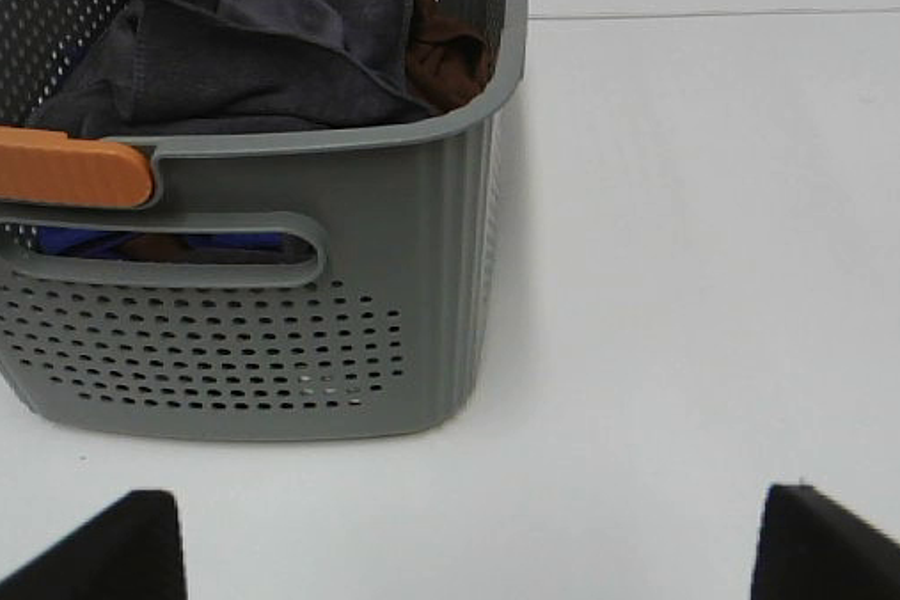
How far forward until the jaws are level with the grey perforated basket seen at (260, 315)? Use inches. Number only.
8.9
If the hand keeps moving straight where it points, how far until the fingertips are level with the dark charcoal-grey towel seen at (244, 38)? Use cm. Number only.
36.6
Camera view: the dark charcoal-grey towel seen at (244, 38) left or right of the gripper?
left
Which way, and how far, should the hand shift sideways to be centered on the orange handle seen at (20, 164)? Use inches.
5.5 to the left
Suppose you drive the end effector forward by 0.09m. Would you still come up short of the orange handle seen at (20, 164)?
yes
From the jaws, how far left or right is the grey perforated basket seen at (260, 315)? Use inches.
3.1 to the left
